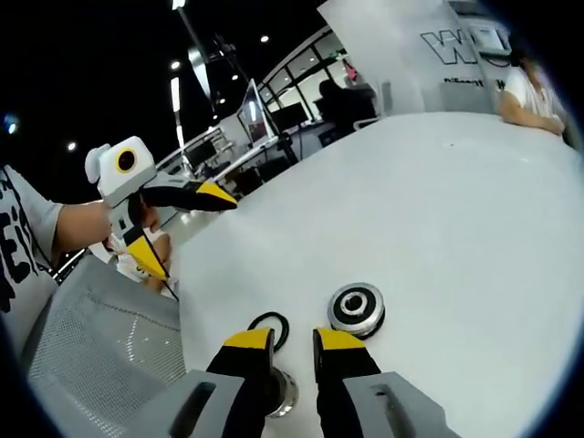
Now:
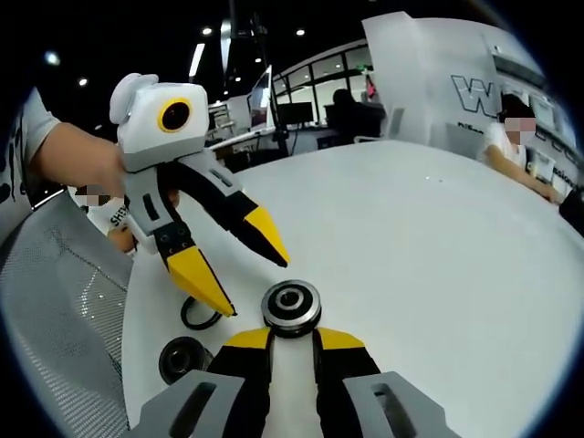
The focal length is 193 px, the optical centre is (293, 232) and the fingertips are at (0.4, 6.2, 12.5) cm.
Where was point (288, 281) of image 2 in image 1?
[349, 285]
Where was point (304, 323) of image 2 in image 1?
[371, 325]
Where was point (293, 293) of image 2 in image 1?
[356, 297]
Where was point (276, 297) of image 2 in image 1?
[340, 304]
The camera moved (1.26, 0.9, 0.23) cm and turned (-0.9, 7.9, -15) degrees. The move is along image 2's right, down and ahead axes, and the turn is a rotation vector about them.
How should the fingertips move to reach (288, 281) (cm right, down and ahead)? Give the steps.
Same point in image 1: (349, 285)
Lens distortion: too large to triangulate
Estimated depth ≈ 14.5 cm
Right of the camera = (x - centre x) * depth / focal length = (288 - 293) * 14.5 / 193 = -0.4 cm
Down from the camera = (y - centre y) * depth / focal length = (281 - 232) * 14.5 / 193 = 3.7 cm
Offset = (right, down, depth) - fingertips = (-0.4, 3.7, 14.5) - (0.4, 6.2, 12.5) = (-0.8, -2.5, 2.0) cm
Would closing now pinch that exact spot? no
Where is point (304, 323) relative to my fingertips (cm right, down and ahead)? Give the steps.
Same point in image 1: (371, 325)
Lens distortion: too large to triangulate
Estimated depth ≈ 11.4 cm
Right of the camera ≈ 0.7 cm
Down from the camera ≈ 5.8 cm
Offset = (right, down, depth) - fingertips = (0.7, 5.8, 11.4) - (0.4, 6.2, 12.5) = (0.3, -0.4, -1.1) cm
Would closing now pinch that exact spot? yes
